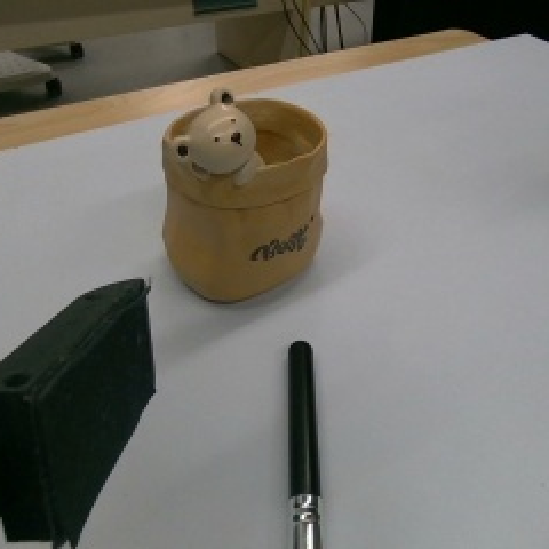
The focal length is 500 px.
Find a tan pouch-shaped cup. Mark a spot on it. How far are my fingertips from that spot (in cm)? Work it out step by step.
Where the fingertips would meet: at (347, 307), depth ≈ 11.4 cm
Tan pouch-shaped cup: at (241, 229), depth ≈ 22.7 cm
Forward = object depth - fingertip depth = 22.7 - 11.4 = 11.3 cm
Right of the fingertips ≈ -3.9 cm
Down from the fingertips ≈ -2.8 cm
Straight-line distance = sqrt(forward^2 + right^2 + down^2) = sqrt(11.3^2 + (-3.9)^2 + (-2.8)^2) = 12.3 cm
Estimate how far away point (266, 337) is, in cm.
24.6
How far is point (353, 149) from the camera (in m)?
0.384
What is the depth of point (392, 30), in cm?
150.6
